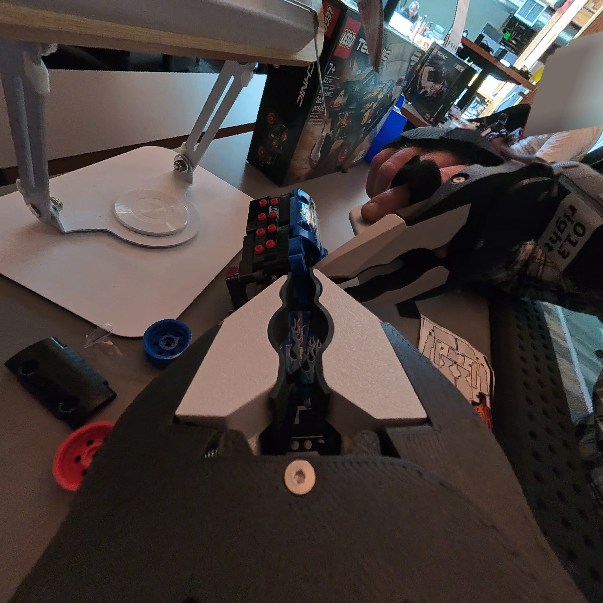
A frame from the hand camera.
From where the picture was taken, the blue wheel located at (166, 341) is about 18.3 centimetres away.
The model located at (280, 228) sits 16.1 centimetres from the camera.
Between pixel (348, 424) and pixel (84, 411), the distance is 15.9 centimetres.
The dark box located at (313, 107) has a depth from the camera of 29.8 centimetres.
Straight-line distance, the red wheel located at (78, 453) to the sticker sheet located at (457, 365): 35.0 centimetres.
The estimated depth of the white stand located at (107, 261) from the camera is 20.6 centimetres.
